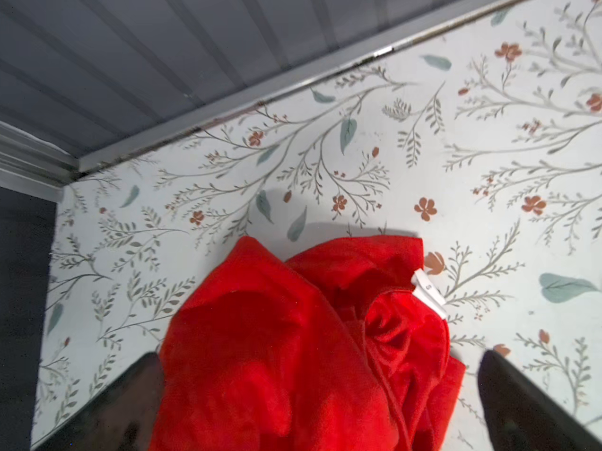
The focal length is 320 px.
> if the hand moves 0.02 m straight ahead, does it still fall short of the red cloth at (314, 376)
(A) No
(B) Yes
(B) Yes
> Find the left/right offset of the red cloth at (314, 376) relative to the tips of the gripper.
0.001 m to the left
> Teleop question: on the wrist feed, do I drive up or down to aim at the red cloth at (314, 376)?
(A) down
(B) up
(A) down
